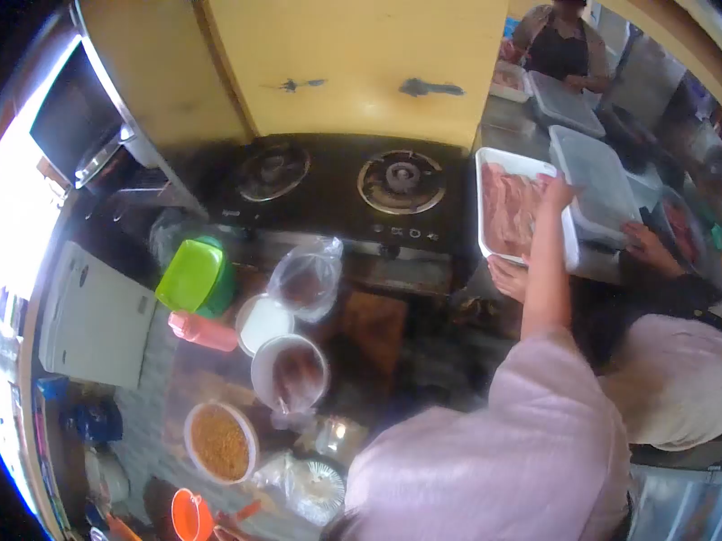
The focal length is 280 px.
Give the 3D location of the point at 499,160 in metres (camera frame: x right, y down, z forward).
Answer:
(0.321, -0.267, 0.563)

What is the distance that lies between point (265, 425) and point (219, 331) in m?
0.262

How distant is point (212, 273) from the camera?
63.9 cm

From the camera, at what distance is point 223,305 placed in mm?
661

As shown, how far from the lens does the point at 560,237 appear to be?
350 mm

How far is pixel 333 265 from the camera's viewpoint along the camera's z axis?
1.935 feet

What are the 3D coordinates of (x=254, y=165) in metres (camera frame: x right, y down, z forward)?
(-0.348, -0.338, 0.802)

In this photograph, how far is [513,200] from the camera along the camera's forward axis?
0.550 m

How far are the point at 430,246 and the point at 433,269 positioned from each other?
57 mm

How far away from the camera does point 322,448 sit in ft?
1.739

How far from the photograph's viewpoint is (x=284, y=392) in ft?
1.741

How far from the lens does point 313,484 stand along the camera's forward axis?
0.506 metres

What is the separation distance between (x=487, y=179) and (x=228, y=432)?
2.540ft

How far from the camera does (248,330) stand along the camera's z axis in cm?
69.0

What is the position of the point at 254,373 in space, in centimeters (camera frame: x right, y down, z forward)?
(-23.3, 21.7, 53.7)
